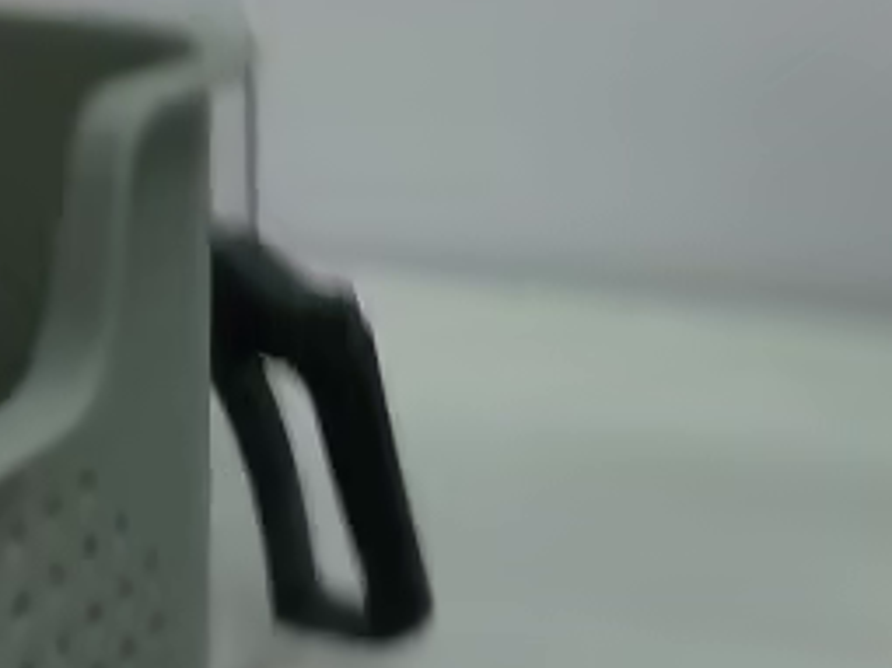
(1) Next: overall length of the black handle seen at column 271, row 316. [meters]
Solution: 0.099 meters
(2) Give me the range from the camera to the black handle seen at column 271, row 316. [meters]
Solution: 0.499 meters
